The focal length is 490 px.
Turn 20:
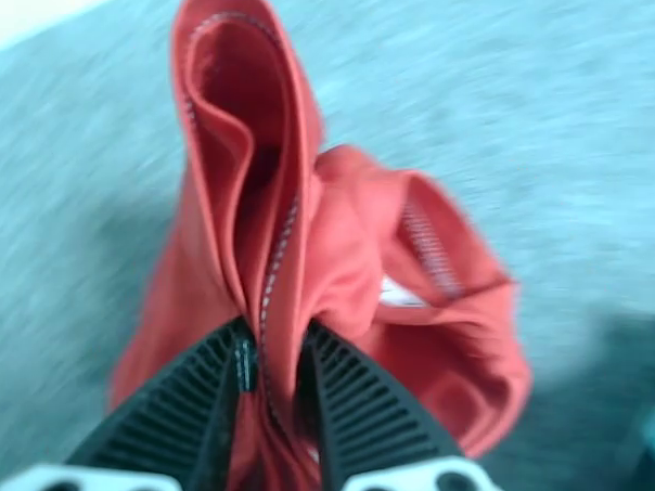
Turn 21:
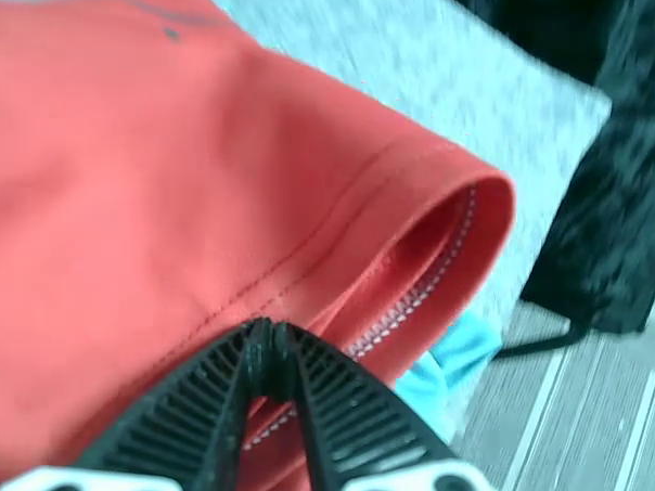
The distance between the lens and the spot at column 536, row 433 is 94 cm.
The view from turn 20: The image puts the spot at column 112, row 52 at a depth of 32 cm.
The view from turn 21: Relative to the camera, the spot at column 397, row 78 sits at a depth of 27 cm.
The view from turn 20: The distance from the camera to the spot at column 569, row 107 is 29 cm.
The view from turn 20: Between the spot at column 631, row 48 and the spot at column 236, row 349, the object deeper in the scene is the spot at column 631, row 48.
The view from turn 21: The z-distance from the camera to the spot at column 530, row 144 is 28 cm.
